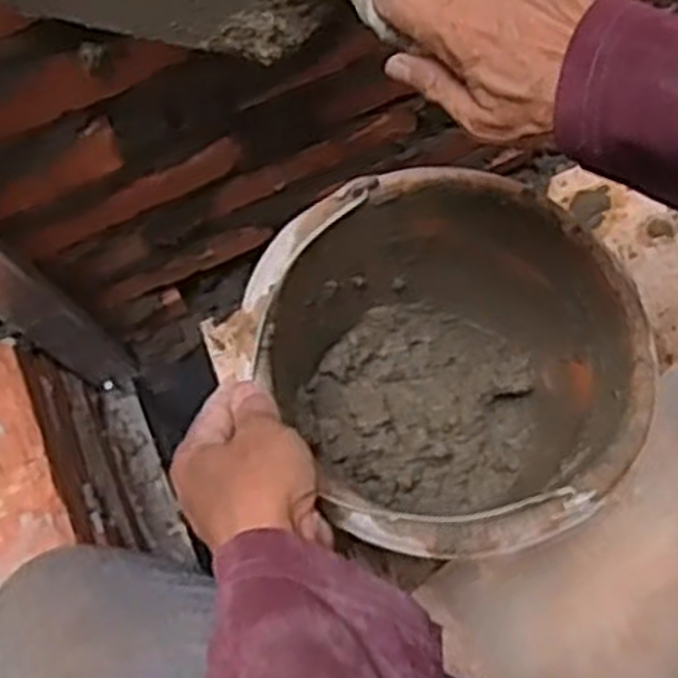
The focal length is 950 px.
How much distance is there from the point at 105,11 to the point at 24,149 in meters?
0.118

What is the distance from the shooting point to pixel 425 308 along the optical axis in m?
0.734

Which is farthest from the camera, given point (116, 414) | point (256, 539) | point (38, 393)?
point (116, 414)

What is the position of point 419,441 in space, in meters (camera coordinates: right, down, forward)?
(0.059, 0.070, 0.684)

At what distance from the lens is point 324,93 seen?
635 mm

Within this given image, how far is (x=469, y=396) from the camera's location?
2.327 feet

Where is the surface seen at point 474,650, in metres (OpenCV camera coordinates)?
(0.097, 0.212, 0.693)

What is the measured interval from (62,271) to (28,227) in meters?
0.070

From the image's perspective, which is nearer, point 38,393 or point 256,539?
point 256,539

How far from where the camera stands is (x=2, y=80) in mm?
462

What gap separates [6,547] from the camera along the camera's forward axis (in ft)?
1.986

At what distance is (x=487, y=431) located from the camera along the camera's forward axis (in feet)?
2.362

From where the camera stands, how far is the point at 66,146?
53.9 centimetres

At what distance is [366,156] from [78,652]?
1.310 feet

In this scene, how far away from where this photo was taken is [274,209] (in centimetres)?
73.3

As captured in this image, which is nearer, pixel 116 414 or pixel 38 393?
pixel 38 393

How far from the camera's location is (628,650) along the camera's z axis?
0.681 m

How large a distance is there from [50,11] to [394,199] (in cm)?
26.6

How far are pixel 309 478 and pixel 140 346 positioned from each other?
393mm

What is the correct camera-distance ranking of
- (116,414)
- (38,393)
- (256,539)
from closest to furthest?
1. (256,539)
2. (38,393)
3. (116,414)

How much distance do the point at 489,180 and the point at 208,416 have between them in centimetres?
24.1

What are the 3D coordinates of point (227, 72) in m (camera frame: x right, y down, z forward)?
(-0.065, -0.157, 0.552)
